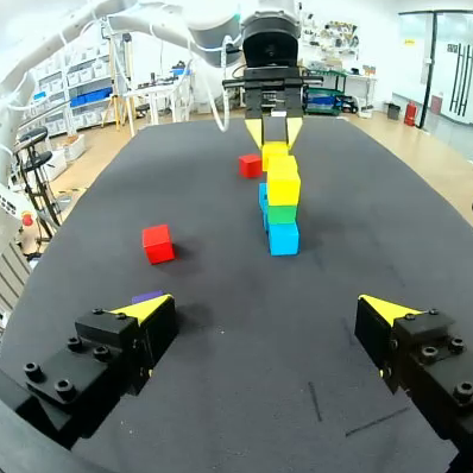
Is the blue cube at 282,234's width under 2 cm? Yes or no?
No.

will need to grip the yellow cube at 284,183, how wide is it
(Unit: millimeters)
31 mm or so.

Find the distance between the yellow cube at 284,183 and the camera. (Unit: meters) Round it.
Roughly 0.24 m from the viewpoint.

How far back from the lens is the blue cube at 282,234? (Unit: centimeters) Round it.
The blue cube at 282,234 sits about 27 cm away.

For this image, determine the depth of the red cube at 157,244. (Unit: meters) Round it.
Maybe 0.25 m.

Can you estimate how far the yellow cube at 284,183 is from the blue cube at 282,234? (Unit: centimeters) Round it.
The distance is about 6 cm.

